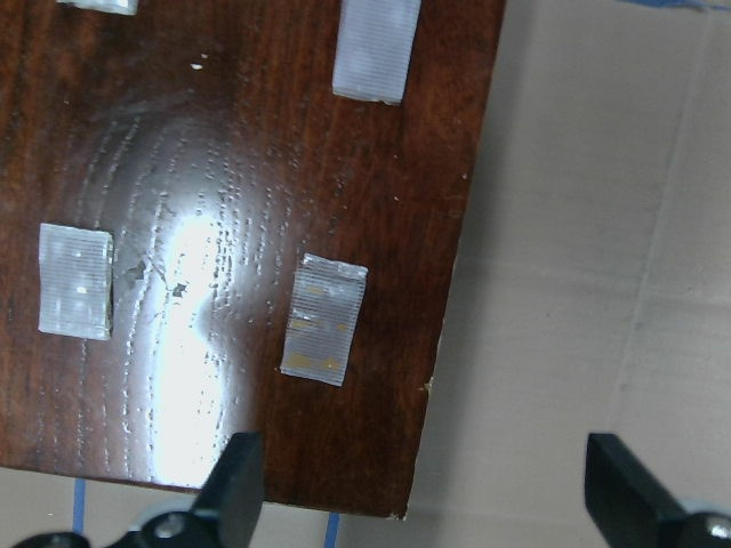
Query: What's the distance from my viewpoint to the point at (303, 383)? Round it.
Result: 26 centimetres
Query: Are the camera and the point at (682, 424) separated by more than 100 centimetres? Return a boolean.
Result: false
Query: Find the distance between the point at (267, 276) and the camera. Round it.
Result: 25 centimetres
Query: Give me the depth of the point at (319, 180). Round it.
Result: 25 centimetres
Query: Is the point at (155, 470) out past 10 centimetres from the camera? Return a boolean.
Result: true
